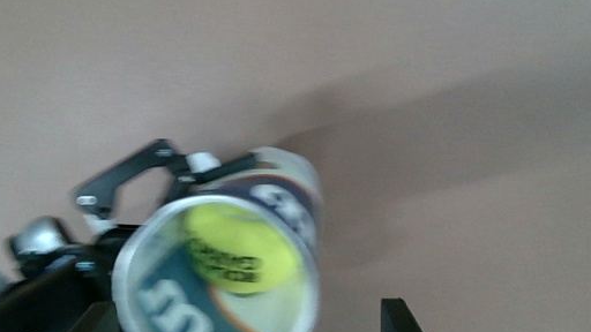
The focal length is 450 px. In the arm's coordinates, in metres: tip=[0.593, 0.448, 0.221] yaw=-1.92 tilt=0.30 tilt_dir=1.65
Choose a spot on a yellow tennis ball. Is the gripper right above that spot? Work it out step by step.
Yellow tennis ball: pixel (238, 248)
Where the gripper would land: (280, 255)
Error right in the picture ≈ -0.020 m
Error up in the picture ≈ 0.000 m
Picture right, in the arm's axes = (cos(yaw), sin(yaw)) = (cos(-1.92), sin(-1.92)) = (-0.342, -0.940)
Picture up, in the arm's axes = (-sin(yaw), cos(yaw)) = (0.940, -0.342)
Move = error right × picture right + error up × picture up = -0.020 × (-0.342, -0.940) + 0.000 × (0.940, -0.342) = (0.007, 0.019) m
Target = tip + move = (0.593, 0.448) + (0.007, 0.019) = (0.600, 0.467) m
Distance to move = √(0.007² + 0.019²) = 0.02025 m
Lined up (within 0.02 m)? 0.02025 ≥ 0.02, so no
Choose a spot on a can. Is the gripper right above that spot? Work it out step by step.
Can: pixel (167, 311)
Where the gripper would land: (280, 255)
Error right in the picture ≈ -0.047 m
Error up in the picture ≈ -0.023 m
Picture right, in the arm's axes = (cos(yaw), sin(yaw)) = (cos(-1.92), sin(-1.92)) = (-0.342, -0.940)
Picture up, in the arm's axes = (-sin(yaw), cos(yaw)) = (0.940, -0.342)
Move = error right × picture right + error up × picture up = -0.047 × (-0.342, -0.940) + (-0.023) × (0.940, -0.342) = (-0.006, 0.052) m
Target = tip + move = (0.593, 0.448) + (-0.006, 0.052) = (0.587, 0.500) m
Distance to move = √((-0.006)² + 0.052²) = 0.052 m
Lined up (within 0.02 m)? 0.052 ≥ 0.02, so no
